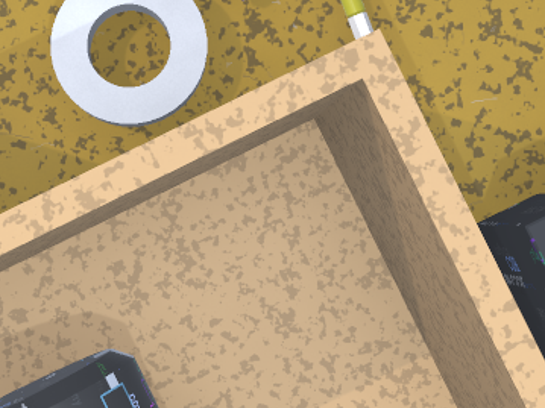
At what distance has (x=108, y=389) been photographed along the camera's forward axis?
1.619ft

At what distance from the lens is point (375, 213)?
1.718ft

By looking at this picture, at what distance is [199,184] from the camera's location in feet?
1.862

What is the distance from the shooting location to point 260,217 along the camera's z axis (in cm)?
56.9

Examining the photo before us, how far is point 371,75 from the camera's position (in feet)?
1.323

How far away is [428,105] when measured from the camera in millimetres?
575

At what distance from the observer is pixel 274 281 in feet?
1.866

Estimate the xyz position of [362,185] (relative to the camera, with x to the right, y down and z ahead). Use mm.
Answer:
(32, -7, 524)

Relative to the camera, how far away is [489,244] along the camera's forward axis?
1.851 ft

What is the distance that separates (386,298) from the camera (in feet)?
1.873

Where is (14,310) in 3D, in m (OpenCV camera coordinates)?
(-0.101, 0.042, 0.563)
